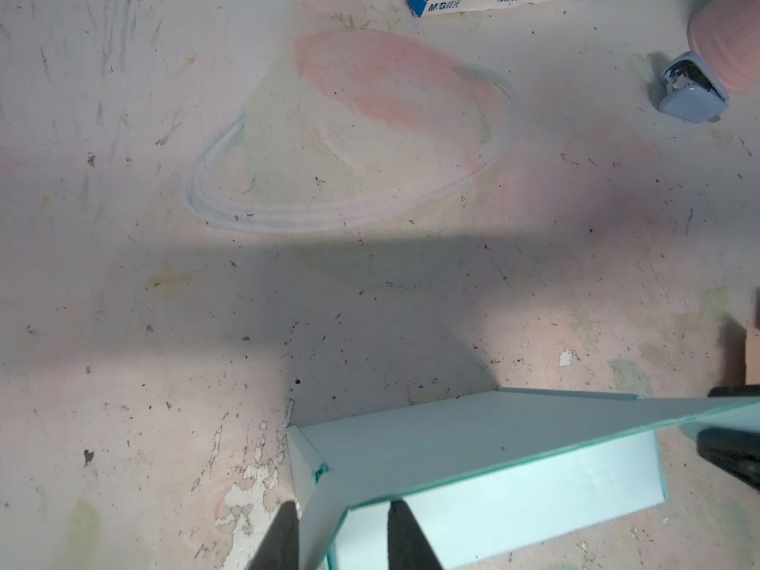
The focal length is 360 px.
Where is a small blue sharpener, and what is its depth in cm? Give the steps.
Position in the image: (694, 100)
Edge pixels: (666, 69), (713, 119)
Size in pixels = √((713 - 666)² + (119 - 69)²) = 69 px
True size ≈ 6.1 cm
Distance from the camera = focal length × true size / size in pixels = 360 × 6.1 / 69 = 31.8 cm
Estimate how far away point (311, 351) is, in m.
0.235
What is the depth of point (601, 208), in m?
0.308
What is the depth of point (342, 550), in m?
0.119
